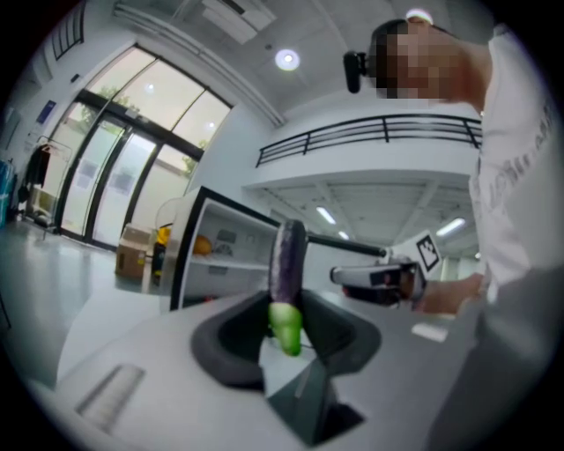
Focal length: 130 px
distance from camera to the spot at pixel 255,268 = 47 cm
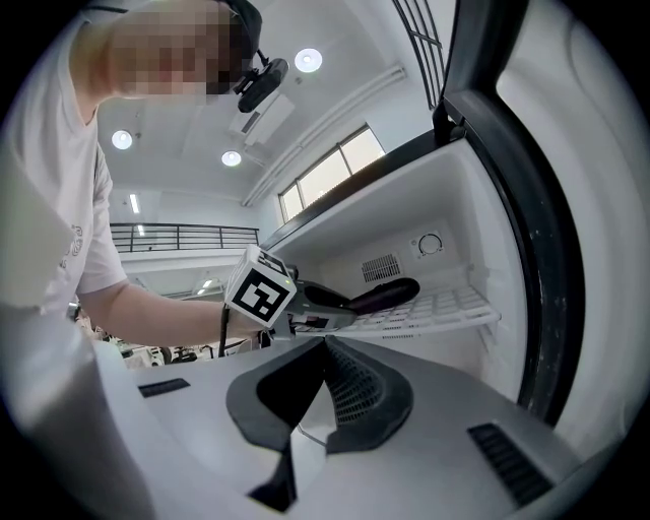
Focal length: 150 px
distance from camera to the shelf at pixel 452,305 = 18 cm
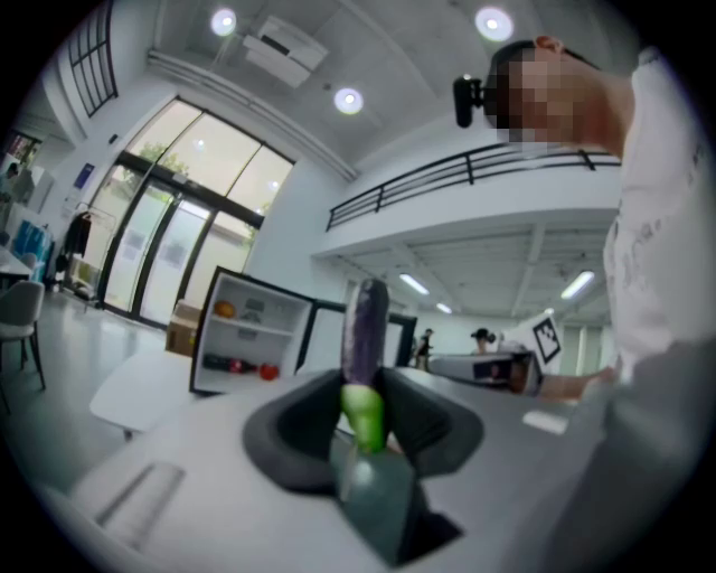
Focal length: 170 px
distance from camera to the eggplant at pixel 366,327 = 11 cm
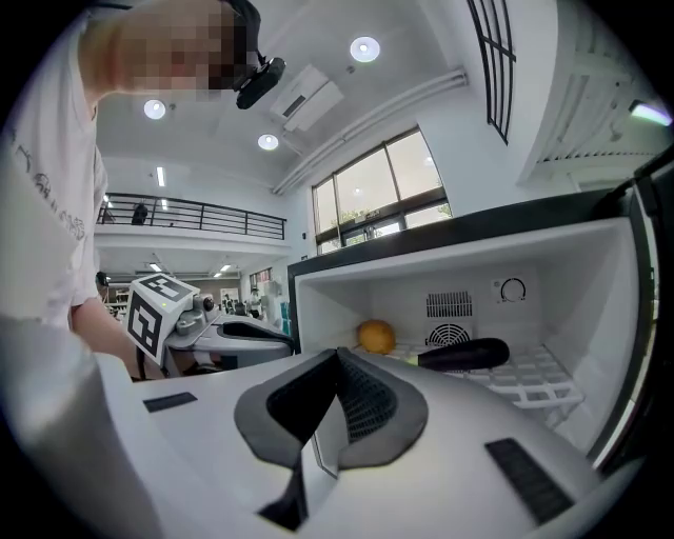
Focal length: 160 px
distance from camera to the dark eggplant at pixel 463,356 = 16 cm
